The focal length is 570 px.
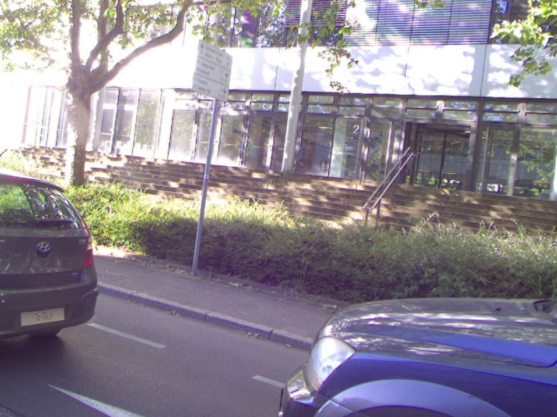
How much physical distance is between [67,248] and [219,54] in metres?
5.22

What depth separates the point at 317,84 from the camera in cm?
2237

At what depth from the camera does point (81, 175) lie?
37.5ft

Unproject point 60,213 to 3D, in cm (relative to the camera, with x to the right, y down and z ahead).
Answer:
(-188, 5, 476)

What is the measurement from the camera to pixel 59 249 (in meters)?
4.37

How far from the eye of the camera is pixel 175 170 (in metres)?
19.3

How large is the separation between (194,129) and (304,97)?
608 cm

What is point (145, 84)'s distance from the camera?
1009 inches

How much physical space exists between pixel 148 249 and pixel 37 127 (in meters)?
17.7

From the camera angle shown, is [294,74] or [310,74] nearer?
[294,74]

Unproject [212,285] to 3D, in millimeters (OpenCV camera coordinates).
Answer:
(-1015, 1124, 8728)

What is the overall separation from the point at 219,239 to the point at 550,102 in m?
14.3

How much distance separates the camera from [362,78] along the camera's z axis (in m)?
21.7

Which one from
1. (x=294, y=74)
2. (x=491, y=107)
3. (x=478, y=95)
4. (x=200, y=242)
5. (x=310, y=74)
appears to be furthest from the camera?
(x=491, y=107)

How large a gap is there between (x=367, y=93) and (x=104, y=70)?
11495mm

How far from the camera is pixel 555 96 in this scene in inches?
760

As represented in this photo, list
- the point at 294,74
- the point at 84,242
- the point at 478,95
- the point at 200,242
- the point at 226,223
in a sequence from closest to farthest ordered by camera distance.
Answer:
the point at 84,242
the point at 200,242
the point at 226,223
the point at 294,74
the point at 478,95

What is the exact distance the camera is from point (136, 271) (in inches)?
351

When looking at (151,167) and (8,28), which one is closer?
(8,28)

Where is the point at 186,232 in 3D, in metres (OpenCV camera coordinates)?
(-1.61, 0.41, 9.92)

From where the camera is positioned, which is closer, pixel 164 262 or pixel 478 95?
pixel 164 262

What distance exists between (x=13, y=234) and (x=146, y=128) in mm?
32797

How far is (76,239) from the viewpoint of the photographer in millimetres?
4537
